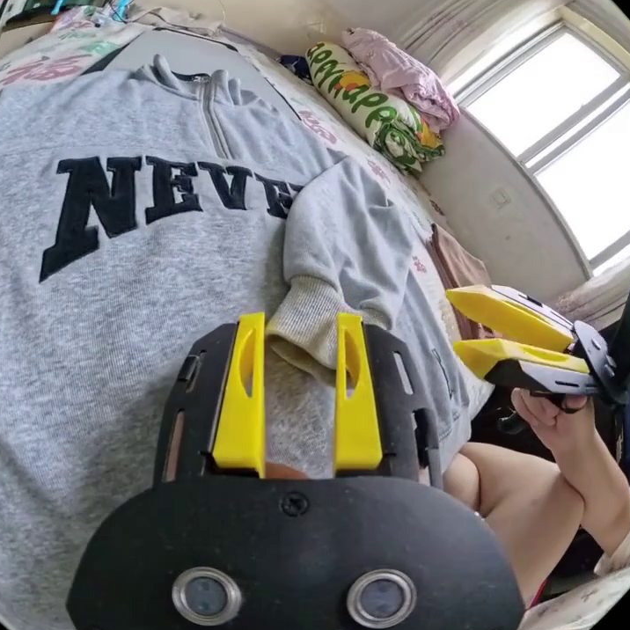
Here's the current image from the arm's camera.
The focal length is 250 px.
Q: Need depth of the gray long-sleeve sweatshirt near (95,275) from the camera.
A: approximately 5.5 inches
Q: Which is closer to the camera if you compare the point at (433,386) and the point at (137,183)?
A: the point at (137,183)
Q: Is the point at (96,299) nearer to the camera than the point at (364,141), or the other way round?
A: the point at (96,299)
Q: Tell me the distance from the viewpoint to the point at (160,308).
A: approximately 6.4 inches
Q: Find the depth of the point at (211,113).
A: approximately 12.8 inches
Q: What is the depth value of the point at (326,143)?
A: approximately 25.7 inches
